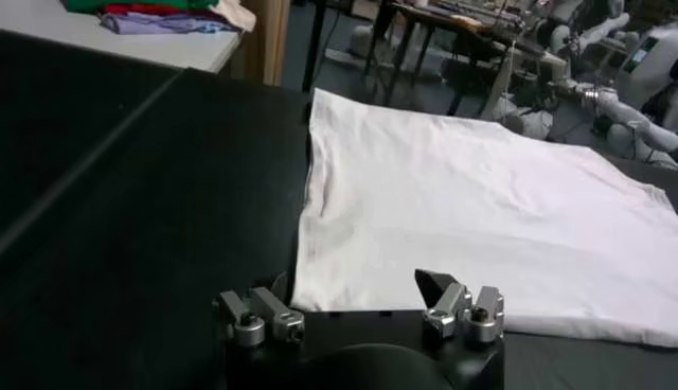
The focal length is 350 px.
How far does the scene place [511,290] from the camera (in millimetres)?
341

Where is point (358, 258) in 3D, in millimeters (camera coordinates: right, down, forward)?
(18, 58, 329)

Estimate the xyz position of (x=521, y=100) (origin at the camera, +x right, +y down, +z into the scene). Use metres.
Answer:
(1.517, -0.798, 2.880)

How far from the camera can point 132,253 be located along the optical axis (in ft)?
0.897

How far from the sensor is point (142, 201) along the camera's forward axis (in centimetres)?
31.9

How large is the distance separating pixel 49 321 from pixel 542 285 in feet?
1.375

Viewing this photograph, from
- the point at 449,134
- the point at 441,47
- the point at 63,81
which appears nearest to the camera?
the point at 63,81

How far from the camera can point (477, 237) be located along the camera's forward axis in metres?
0.395

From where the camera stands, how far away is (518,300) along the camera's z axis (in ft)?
1.092

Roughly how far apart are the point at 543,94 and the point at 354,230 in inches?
87.15

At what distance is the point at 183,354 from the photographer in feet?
0.736

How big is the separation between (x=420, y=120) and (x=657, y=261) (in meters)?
0.383

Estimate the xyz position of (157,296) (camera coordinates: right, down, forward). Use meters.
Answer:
(-0.132, 0.072, 0.251)

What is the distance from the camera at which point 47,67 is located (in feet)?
1.542

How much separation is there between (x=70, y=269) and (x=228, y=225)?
12.0 centimetres

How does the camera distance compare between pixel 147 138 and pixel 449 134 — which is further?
pixel 449 134

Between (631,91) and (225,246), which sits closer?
(225,246)

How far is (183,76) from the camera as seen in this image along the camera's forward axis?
541 mm

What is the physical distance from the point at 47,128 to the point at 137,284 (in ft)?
0.791

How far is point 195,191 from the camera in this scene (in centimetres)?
34.8

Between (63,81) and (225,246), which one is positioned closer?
(225,246)

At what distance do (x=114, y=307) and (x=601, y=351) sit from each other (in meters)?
0.400

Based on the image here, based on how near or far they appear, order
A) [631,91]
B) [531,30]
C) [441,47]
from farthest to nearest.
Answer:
1. [441,47]
2. [531,30]
3. [631,91]
